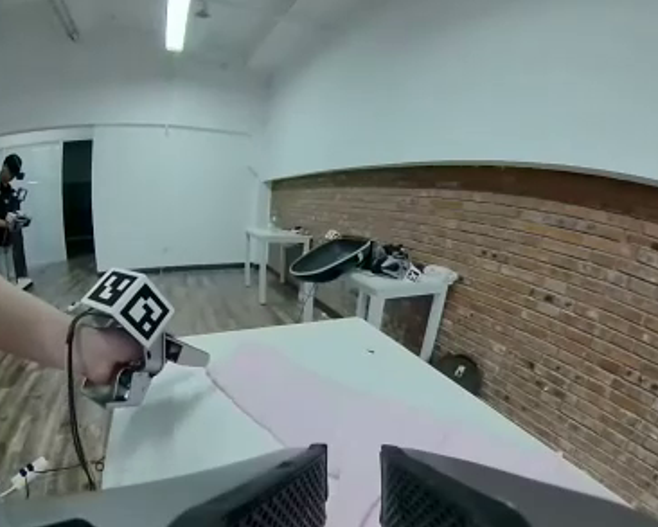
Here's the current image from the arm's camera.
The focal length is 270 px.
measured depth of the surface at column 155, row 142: 3.47m
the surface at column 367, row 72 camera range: 1.99m
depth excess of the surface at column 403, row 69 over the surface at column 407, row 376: 1.17m
